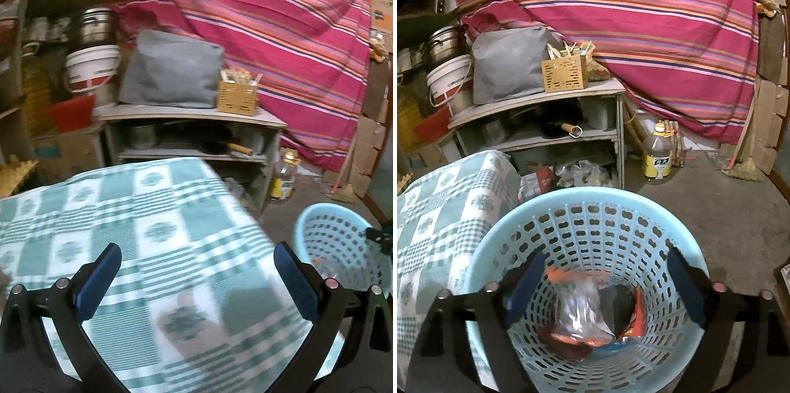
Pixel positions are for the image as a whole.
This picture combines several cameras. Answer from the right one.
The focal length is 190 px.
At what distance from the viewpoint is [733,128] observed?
3.210 ft

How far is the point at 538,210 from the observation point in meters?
0.238

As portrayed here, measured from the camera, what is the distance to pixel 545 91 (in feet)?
2.126

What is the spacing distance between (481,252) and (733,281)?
851 mm

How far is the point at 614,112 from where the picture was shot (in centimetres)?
67.0

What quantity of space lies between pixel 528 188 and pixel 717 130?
124.3 cm

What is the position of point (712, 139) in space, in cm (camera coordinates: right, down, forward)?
(84.3, -41.1, 108.0)

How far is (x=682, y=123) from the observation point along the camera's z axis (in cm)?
100.8

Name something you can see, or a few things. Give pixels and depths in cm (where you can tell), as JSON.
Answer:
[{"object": "orange-red packet", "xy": [636, 317]}, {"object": "clear plastic wrapper", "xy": [578, 314]}, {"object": "light blue basket", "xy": [592, 208], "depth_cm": 25.4}]

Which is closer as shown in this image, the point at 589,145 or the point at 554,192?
the point at 554,192

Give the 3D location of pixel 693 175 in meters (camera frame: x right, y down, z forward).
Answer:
(0.634, -0.137, 1.051)

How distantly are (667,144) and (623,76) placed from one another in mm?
427

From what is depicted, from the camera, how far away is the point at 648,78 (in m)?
0.810

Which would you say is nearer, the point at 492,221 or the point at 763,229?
the point at 492,221

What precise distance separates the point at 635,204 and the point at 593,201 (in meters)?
0.055

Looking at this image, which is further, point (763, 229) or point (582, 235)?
point (763, 229)

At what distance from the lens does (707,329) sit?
1.71 inches

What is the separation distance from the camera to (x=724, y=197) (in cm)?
88.1
